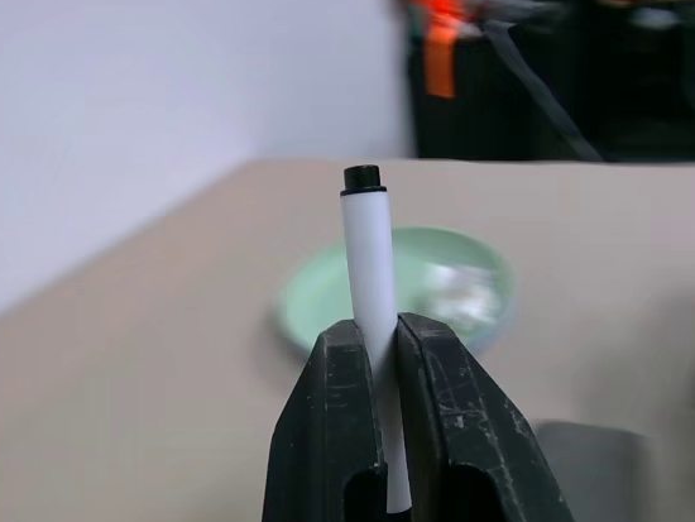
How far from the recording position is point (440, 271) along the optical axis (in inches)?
16.96

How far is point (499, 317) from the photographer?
36.6 cm

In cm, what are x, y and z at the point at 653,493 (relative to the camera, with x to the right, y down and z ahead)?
(16.0, 12.2, 26.2)

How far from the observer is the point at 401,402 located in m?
0.09

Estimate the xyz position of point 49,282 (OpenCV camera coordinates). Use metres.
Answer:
(-0.347, 0.025, 0.566)

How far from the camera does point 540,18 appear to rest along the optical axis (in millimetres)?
988

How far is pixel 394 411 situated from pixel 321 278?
0.37m

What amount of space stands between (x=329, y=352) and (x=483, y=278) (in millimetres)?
358

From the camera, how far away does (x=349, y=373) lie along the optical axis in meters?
0.07

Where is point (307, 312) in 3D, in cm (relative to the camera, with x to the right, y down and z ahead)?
(-3.4, 4.4, 42.0)

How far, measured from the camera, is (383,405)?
0.301 feet

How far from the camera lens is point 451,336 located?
0.275 feet

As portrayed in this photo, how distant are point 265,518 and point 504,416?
0.109 feet

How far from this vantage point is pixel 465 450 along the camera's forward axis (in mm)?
61

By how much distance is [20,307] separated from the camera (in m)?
0.52

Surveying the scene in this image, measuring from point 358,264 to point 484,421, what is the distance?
3.9 cm

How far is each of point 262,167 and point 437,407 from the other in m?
0.73

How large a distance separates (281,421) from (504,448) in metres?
0.03
